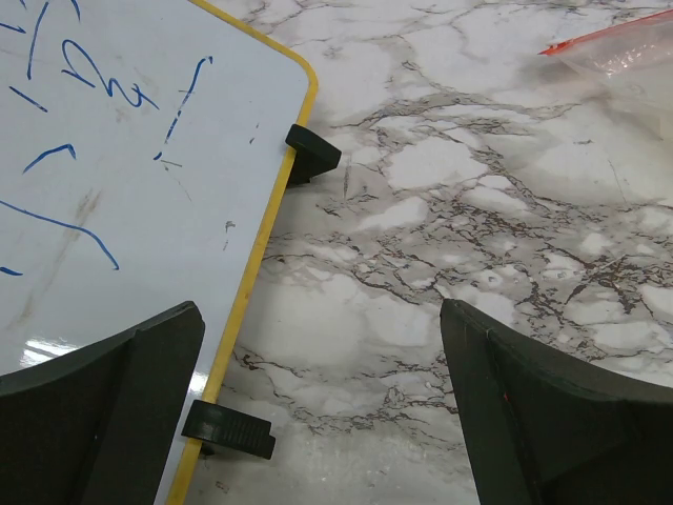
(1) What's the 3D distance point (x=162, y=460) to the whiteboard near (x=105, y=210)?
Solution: The direct distance between point (x=162, y=460) and the whiteboard near (x=105, y=210) works out to 10.8 cm.
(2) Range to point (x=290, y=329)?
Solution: The distance between the lens and point (x=290, y=329) is 20.3 cm.
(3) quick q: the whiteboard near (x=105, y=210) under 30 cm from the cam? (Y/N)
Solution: Y
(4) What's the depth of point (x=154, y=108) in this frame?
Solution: Along the camera's viewing axis, point (x=154, y=108) is 20.0 cm out.
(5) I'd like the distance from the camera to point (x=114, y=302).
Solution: From the viewpoint of this photo, point (x=114, y=302) is 16.1 cm away.
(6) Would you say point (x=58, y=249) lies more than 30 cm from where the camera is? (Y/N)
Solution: N
